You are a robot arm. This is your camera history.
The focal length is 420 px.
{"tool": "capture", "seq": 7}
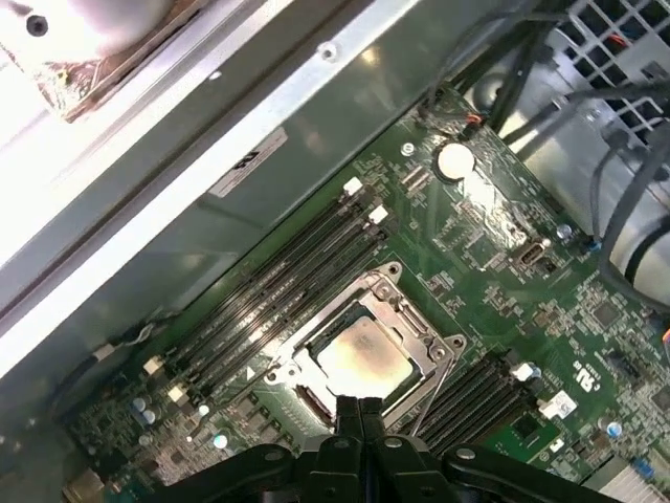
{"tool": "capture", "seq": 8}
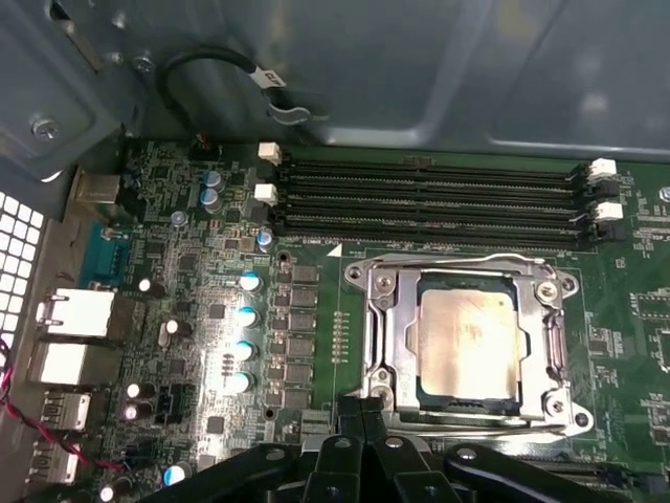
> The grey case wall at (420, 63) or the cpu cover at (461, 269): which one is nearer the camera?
The grey case wall
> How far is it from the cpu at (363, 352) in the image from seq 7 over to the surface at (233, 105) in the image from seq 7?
About 16.9 centimetres
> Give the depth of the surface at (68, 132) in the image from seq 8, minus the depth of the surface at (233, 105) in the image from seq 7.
4.3 centimetres
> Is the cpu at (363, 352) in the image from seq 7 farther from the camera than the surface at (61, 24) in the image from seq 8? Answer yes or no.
Yes
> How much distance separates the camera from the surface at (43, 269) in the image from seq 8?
About 15.1 centimetres
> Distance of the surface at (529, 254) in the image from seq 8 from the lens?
About 18.5 centimetres
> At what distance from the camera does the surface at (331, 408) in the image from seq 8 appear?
About 16.8 centimetres
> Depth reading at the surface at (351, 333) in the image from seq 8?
About 17.6 centimetres
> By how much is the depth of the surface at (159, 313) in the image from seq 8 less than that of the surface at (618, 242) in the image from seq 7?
7.0 centimetres
